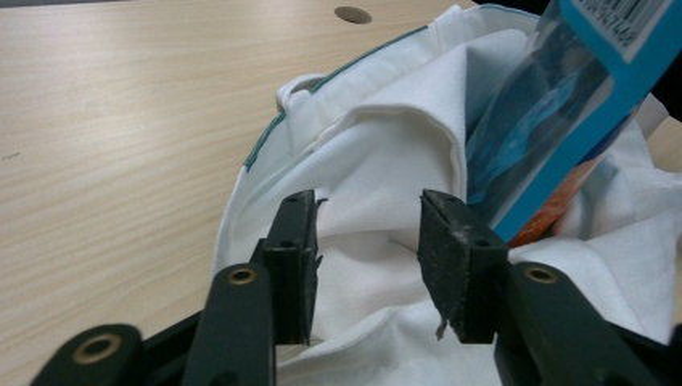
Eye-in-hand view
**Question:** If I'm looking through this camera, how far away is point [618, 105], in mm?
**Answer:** Estimated at 113 millimeters.

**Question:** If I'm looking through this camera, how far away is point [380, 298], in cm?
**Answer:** 17.9 centimeters or so.

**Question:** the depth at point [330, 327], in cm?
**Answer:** About 16.9 centimeters.

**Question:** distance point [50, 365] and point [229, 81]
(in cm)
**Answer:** 28.6 centimeters or so.

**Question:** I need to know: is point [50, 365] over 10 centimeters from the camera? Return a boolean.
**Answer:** False

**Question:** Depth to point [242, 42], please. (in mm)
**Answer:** Estimated at 351 millimeters.

